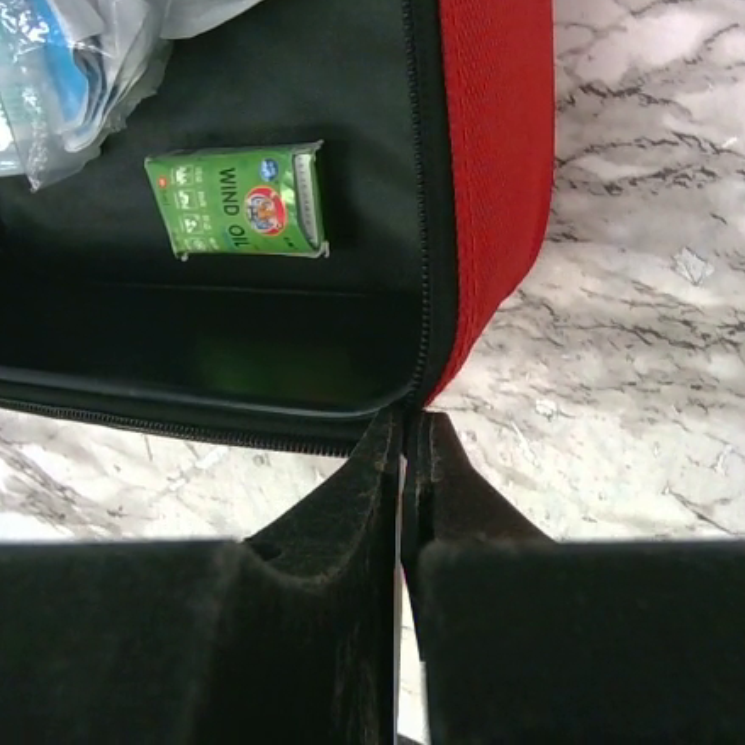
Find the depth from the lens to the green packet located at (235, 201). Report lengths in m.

0.20 metres

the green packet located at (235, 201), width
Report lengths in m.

0.03 metres

